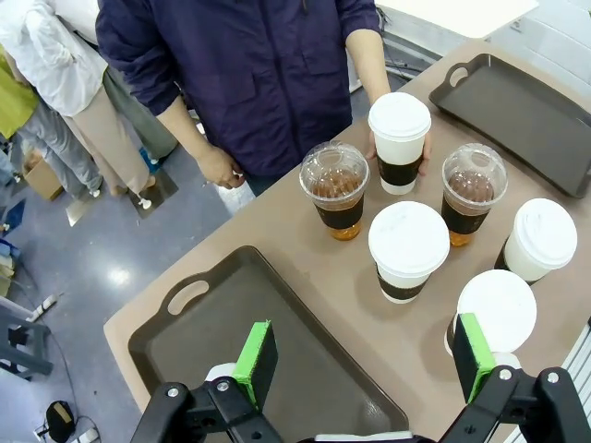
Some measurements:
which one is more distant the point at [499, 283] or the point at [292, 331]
point at [292, 331]

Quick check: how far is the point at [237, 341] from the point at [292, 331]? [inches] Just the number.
3.5

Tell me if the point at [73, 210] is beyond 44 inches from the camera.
yes

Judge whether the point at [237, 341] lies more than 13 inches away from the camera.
yes

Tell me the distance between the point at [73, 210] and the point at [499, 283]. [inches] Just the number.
104.0

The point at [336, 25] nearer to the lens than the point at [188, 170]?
yes

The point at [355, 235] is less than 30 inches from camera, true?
yes

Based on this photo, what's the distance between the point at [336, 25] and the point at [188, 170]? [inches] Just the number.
64.2

